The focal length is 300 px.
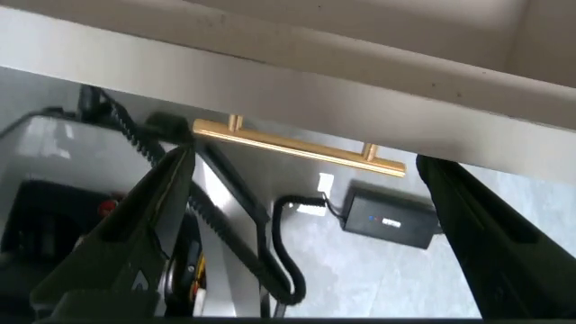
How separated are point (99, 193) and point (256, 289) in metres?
0.288

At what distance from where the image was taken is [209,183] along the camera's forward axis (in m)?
0.432

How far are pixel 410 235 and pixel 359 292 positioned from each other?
21.9 centimetres

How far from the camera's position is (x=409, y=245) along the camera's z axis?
72.2cm

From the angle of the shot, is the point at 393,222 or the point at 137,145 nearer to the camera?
the point at 137,145

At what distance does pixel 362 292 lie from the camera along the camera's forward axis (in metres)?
0.789

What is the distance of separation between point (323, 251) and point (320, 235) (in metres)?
0.049

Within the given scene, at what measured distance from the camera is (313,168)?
2.210 feet

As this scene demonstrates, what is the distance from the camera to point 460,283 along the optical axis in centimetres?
75.7

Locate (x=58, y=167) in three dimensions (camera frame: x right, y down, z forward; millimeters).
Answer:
(-336, 14, 434)

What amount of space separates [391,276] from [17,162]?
80.7 cm

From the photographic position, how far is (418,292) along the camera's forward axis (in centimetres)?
77.4

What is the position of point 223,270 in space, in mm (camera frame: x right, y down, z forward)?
(-98, 176, 464)

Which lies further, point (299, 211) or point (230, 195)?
point (299, 211)

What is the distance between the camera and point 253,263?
0.465 metres

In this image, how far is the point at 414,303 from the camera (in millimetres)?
790

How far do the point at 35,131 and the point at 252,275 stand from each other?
1.262 ft

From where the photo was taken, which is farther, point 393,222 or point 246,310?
point 393,222

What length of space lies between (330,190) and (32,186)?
1.802 ft

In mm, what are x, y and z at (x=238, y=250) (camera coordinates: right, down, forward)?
(-72, 141, 452)

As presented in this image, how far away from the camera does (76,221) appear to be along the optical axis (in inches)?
18.35
